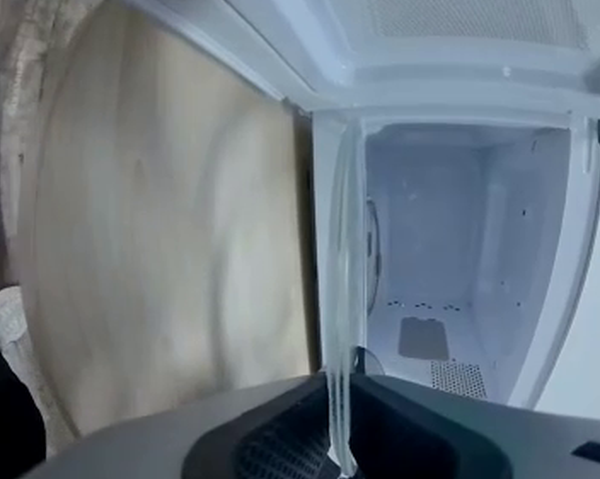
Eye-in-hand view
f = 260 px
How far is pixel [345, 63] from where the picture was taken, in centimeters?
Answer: about 12.7 centimeters
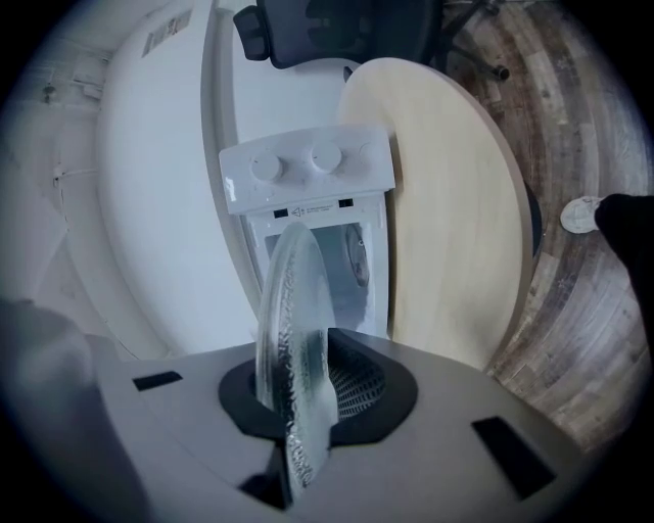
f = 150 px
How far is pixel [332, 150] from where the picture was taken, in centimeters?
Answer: about 16.7 centimeters
